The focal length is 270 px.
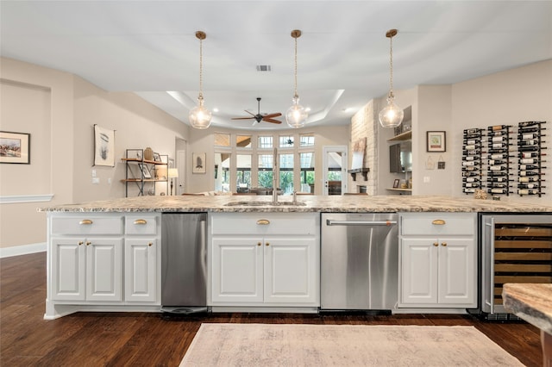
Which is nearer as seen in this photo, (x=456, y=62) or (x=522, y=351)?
(x=522, y=351)

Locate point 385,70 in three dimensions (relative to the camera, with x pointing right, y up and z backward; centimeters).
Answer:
(178, 185, -434)

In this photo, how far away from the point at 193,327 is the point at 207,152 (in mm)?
8141

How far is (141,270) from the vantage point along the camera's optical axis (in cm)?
217

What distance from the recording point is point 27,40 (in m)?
3.40

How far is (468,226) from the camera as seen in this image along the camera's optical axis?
85.8 inches

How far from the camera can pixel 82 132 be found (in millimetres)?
4582

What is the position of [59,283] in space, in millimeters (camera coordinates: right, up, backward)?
(-1784, -826, -2186)

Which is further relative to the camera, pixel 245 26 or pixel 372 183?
pixel 372 183

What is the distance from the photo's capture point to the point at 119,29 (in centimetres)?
317

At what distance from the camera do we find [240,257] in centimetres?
218

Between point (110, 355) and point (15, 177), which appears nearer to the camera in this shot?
point (110, 355)

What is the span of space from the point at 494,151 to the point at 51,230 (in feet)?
19.4

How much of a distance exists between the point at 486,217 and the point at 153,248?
107 inches

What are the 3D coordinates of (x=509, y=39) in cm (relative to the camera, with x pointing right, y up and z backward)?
(297, 184, -338)

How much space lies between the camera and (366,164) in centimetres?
637

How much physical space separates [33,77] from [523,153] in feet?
25.0

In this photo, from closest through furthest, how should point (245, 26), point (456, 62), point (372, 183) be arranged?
point (245, 26)
point (456, 62)
point (372, 183)

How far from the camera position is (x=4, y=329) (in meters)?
2.06

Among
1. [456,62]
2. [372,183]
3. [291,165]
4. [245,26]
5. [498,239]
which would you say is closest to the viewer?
[498,239]

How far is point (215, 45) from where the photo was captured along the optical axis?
354 centimetres

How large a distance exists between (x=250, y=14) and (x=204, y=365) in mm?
3230

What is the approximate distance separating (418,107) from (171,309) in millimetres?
5115
